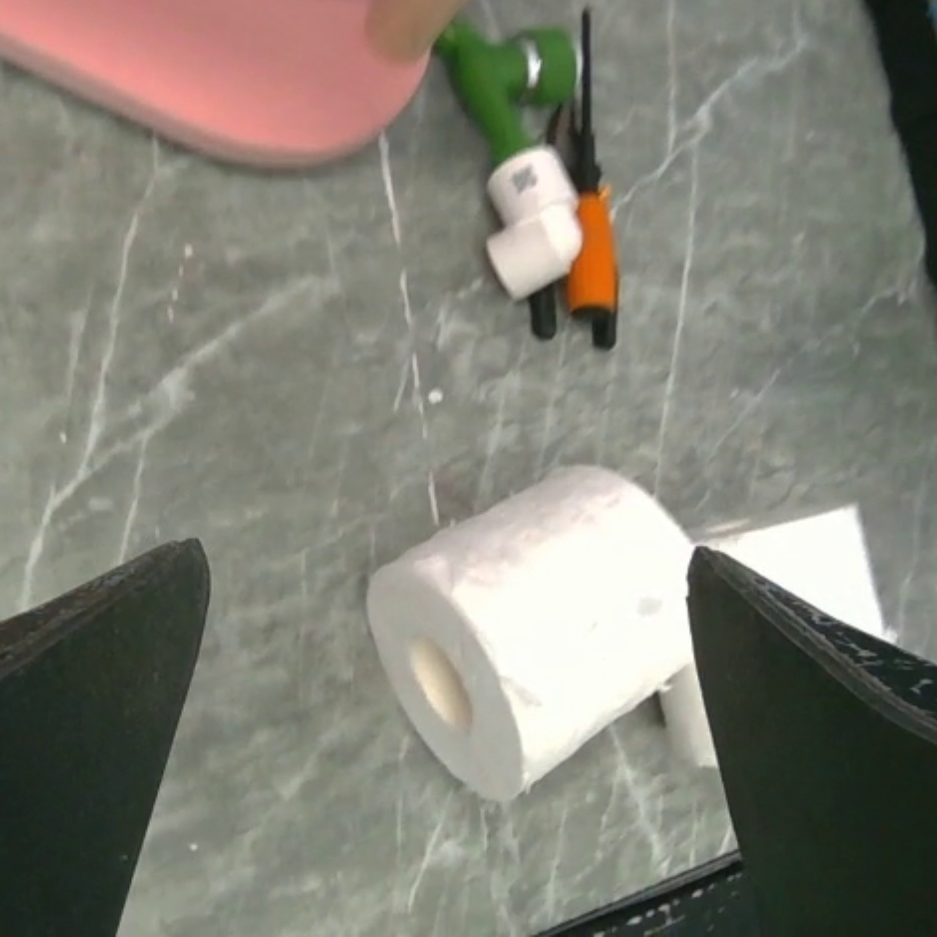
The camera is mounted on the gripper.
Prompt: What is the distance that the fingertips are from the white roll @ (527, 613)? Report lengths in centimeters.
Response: 16.4

